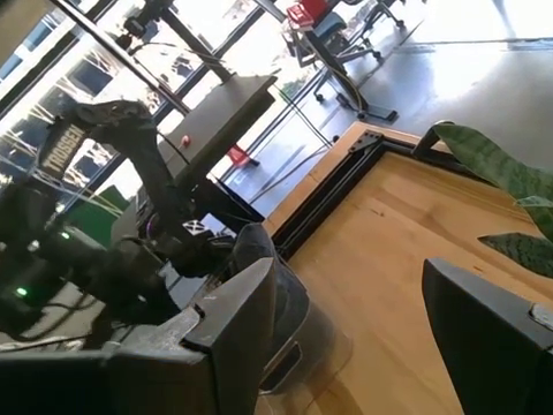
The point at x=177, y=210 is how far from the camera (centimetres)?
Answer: 66.6 centimetres
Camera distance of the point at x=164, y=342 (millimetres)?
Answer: 62 millimetres
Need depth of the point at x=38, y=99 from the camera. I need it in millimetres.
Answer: 3350 millimetres
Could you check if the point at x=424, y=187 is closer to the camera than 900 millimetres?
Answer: yes
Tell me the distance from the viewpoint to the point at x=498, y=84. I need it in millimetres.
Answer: 1960 millimetres
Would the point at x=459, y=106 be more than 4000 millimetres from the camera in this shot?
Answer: no
